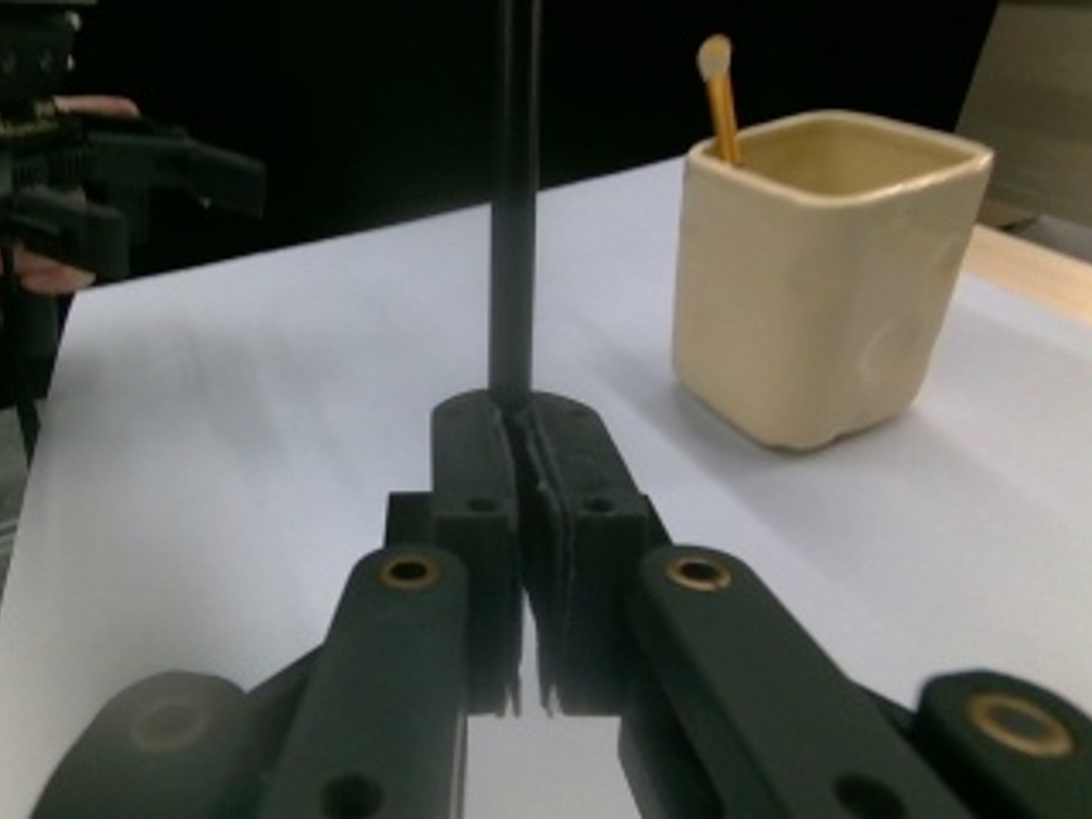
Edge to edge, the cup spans 101 millimetres.
